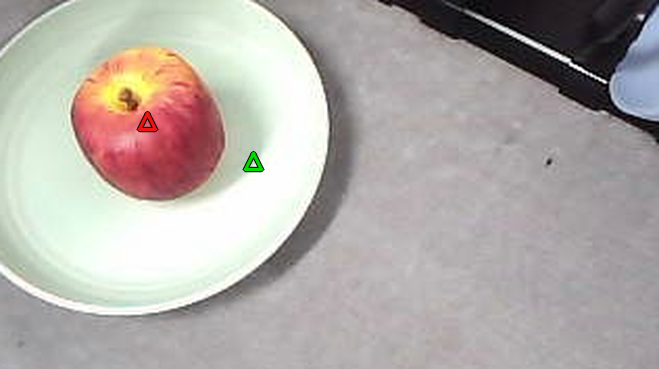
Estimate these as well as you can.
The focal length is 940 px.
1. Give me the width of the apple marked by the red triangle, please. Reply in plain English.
About 6.7 centimeters.
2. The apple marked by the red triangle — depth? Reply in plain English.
44.7 centimeters.
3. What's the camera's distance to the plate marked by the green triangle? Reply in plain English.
Close to 50.9 centimeters.
